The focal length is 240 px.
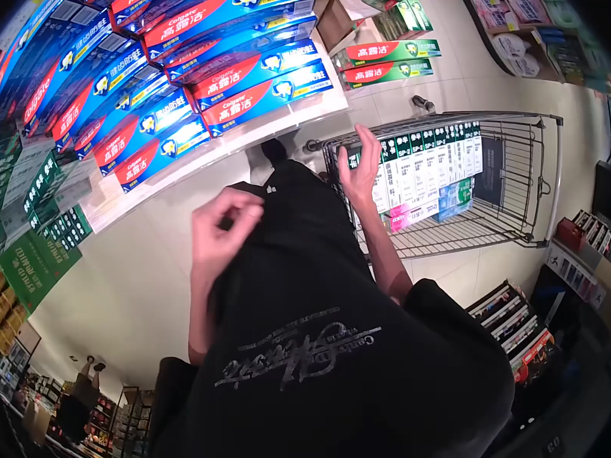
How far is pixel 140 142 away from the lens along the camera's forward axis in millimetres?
327

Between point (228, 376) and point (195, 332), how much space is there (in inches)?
6.13

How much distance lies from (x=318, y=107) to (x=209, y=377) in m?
0.521

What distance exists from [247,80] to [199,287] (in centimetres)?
35.4

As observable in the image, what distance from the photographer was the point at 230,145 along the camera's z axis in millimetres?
480

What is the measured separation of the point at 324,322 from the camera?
0.212 metres

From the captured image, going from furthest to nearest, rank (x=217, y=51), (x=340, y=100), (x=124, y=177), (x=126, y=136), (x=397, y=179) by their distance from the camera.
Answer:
(x=397, y=179)
(x=340, y=100)
(x=124, y=177)
(x=126, y=136)
(x=217, y=51)

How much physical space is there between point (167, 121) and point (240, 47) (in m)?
0.175

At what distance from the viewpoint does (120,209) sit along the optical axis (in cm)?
48.9

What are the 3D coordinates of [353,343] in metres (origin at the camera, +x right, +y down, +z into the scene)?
(0.044, 0.103, 0.191)

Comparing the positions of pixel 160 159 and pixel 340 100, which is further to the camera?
pixel 340 100

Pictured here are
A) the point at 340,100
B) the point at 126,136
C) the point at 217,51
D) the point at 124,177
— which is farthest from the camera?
the point at 340,100

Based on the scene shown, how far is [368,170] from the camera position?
15.65 inches

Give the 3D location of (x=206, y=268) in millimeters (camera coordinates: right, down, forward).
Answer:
(-123, 48, 271)

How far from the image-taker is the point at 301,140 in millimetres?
1269

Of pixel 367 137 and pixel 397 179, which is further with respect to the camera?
pixel 397 179

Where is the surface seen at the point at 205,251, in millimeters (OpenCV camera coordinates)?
(-119, 27, 262)

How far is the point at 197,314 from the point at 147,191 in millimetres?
377

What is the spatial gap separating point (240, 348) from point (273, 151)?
4.164 ft

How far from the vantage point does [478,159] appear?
2.346 ft

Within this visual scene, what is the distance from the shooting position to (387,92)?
4.020ft

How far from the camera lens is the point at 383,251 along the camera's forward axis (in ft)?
1.411

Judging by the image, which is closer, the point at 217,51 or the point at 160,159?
the point at 217,51
